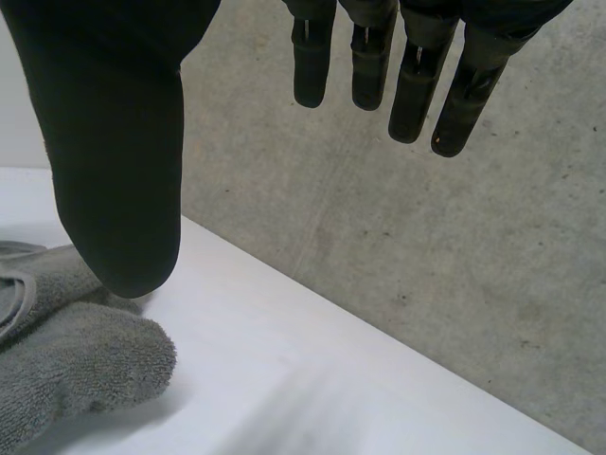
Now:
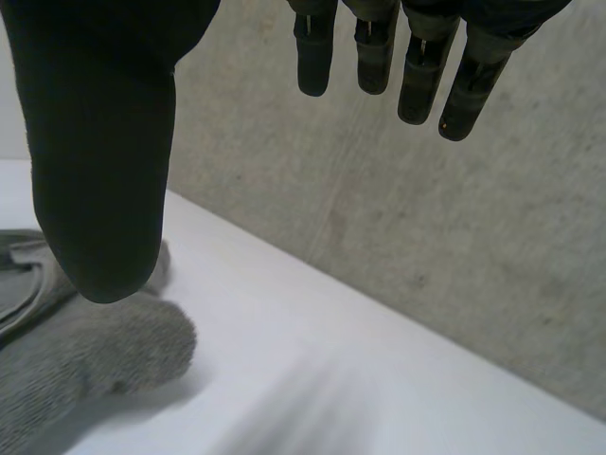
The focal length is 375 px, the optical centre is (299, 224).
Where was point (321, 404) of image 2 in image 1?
[299, 423]
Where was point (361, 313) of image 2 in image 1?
[343, 330]
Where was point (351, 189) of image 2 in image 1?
[338, 207]
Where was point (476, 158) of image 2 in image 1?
[459, 182]
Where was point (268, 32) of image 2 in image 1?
[261, 51]
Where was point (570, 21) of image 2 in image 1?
[549, 56]
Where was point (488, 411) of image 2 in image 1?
[464, 432]
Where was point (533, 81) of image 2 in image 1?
[514, 110]
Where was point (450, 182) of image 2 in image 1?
[434, 204]
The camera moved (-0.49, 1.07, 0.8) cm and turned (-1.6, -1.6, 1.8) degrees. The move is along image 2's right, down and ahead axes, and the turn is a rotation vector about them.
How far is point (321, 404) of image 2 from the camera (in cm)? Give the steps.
Match in image 1: (299, 423)
Lens distortion: small
Corrected for the turn = (299, 423) rotated by (1.6, 1.6, -1.8) degrees = (315, 410)
Parallax in x = 315 − 321 = -6 px, too small to triangulate
Depth ≈ 38.9 cm
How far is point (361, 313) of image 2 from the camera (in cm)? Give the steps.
Match in image 1: (343, 330)
Lens distortion: small
Corrected for the turn = (343, 330) rotated by (1.6, 1.6, -1.8) degrees = (356, 318)
Parallax in x = 356 − 361 = -5 px, too small to triangulate
Depth ≈ 62.8 cm
